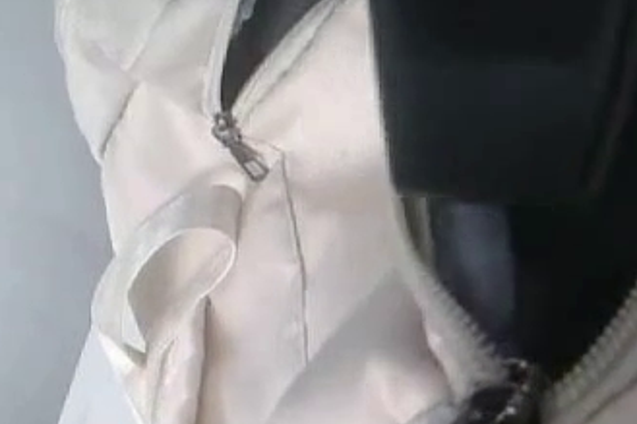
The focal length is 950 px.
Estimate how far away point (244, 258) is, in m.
0.430
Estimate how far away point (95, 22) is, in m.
0.378
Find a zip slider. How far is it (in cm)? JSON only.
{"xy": [229, 132], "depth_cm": 42.1}
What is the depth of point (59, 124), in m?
0.737
